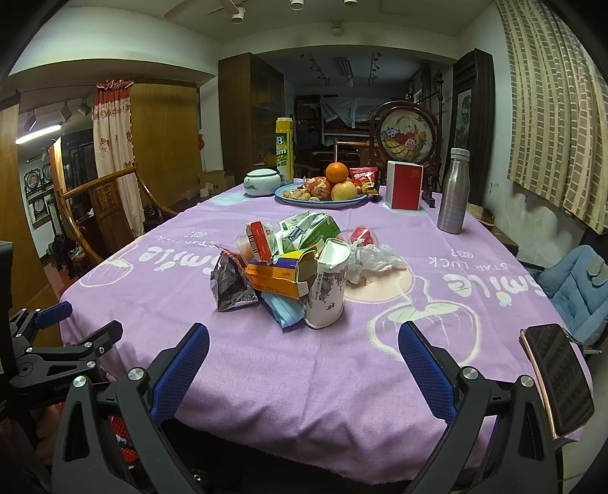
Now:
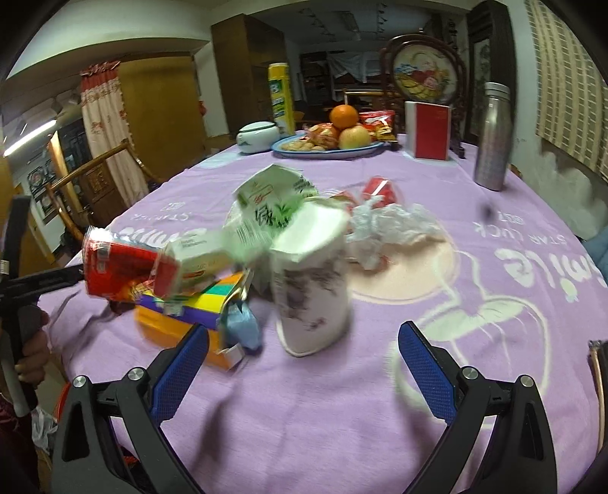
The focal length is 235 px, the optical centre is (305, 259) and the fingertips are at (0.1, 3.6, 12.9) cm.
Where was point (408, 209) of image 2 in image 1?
[380, 248]
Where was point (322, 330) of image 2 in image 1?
[332, 311]
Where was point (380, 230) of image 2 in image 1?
[361, 259]
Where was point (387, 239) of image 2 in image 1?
[365, 267]
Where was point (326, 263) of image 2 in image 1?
[341, 271]
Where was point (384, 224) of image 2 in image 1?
[364, 256]
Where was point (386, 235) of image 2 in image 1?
[365, 263]
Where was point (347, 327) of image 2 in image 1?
[342, 314]
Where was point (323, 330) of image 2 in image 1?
[333, 311]
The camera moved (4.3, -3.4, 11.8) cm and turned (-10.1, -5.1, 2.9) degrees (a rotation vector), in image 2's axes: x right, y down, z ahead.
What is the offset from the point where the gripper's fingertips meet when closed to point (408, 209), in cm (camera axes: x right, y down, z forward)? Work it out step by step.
In image 1: (380, 248)
Lens distortion: small
With the camera's turn undone = (380, 248) rotated by (10.1, 5.1, -2.9) degrees = (404, 200)
Parallax in y = 200 - 209 = -9 px, too small to triangulate
Depth ≈ 20.7 cm
Right of the camera ≈ 9.9 cm
Down from the camera ≈ -4.8 cm
Offset = (right, down, depth) - fingertips = (9.9, -4.8, 20.7) - (0.1, 3.6, 12.9) = (9.8, -8.4, 7.8) cm
Is that point where the fingertips would close? no
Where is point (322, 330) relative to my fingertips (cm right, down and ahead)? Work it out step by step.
In image 1: (332, 311)
Lens distortion: small
With the camera's turn undone = (332, 311) rotated by (10.1, 5.1, -2.9) degrees = (354, 267)
Parallax in y = 267 - 330 = -63 px
Pixels from centre = 267 - 259 = 8 px
Depth = (focal length * move down - pixels from centre * move ahead) / parallax = (235 * (-3.4) - 8 * 11.8) / (-63) = (-799 - 94.4) / (-63) = -893.4 / (-63) = 14.2 cm
Right of the camera ≈ 1.1 cm
Down from the camera ≈ 4.5 cm
Offset = (right, down, depth) - fingertips = (1.1, 4.5, 14.2) - (0.1, 3.6, 12.9) = (1.0, 0.9, 1.3) cm
Is that point where the fingertips would close? maybe
